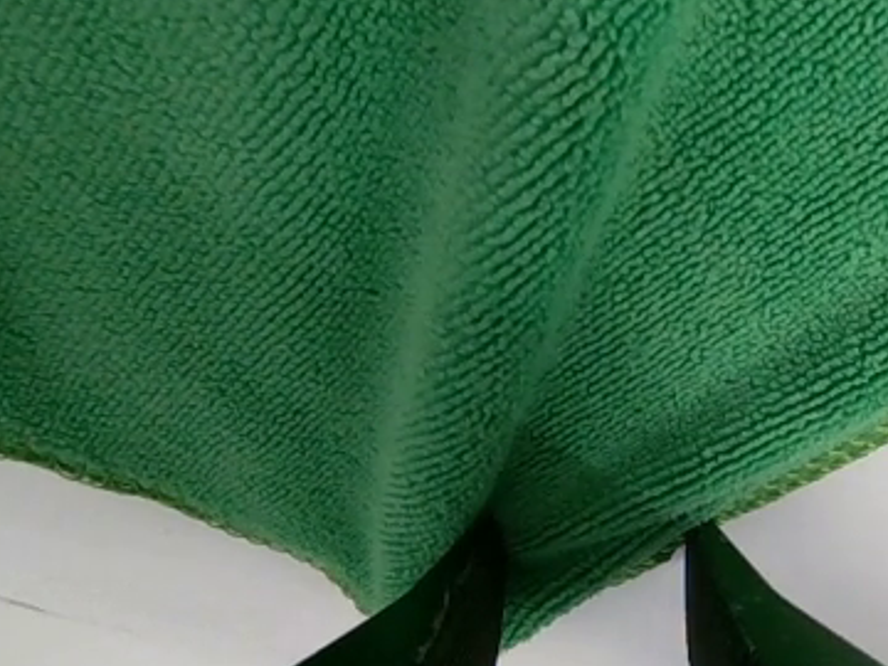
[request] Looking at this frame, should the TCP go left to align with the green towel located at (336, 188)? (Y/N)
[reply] Y.
